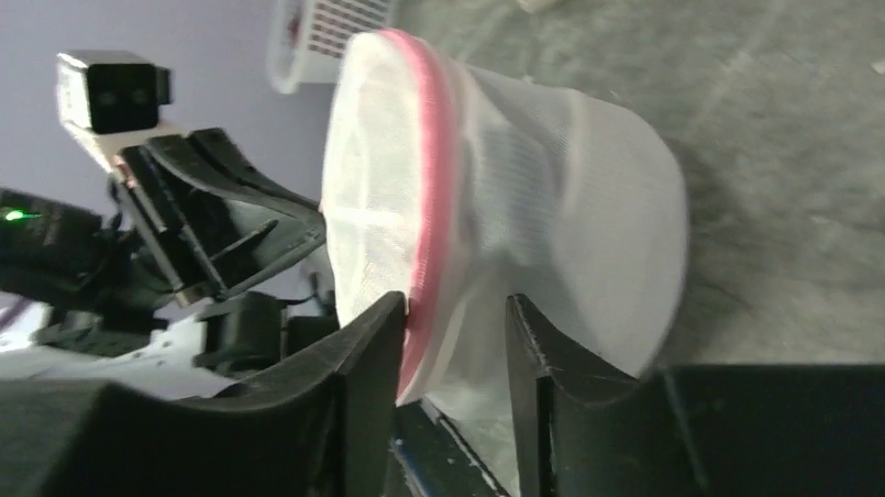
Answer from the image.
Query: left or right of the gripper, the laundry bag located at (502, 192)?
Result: right
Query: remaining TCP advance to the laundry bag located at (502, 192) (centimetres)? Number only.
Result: 2
